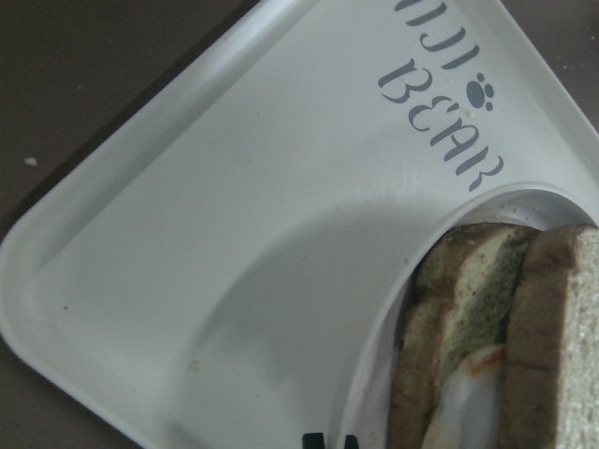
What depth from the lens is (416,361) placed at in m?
0.16

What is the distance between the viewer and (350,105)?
0.678ft

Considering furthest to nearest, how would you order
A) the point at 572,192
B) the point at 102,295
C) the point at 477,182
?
the point at 572,192 → the point at 477,182 → the point at 102,295

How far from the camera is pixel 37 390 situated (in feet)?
0.51

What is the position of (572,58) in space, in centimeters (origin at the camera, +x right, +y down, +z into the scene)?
(16.9, -10.5, 26.9)

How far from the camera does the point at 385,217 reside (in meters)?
0.21

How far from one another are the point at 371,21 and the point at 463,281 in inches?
5.28

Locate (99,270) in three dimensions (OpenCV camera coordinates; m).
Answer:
(-0.075, 0.016, 0.163)

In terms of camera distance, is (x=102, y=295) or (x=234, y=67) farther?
(x=234, y=67)

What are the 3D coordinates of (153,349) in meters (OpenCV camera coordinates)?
(-0.056, 0.047, 0.169)

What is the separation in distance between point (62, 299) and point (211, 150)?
0.262 feet

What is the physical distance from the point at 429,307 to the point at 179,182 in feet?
0.36

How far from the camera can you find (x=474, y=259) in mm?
162

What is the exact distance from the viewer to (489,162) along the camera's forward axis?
237 mm

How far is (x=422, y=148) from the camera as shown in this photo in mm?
221

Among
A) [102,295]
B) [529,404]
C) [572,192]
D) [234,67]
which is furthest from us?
[572,192]

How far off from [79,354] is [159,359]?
2.9 cm

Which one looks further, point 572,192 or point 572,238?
point 572,192

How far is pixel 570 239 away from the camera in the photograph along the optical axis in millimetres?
152

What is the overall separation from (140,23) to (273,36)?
56mm

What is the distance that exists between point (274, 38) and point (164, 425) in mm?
167

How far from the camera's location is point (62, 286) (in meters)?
0.16

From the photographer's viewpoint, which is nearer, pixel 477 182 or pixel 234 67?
pixel 234 67
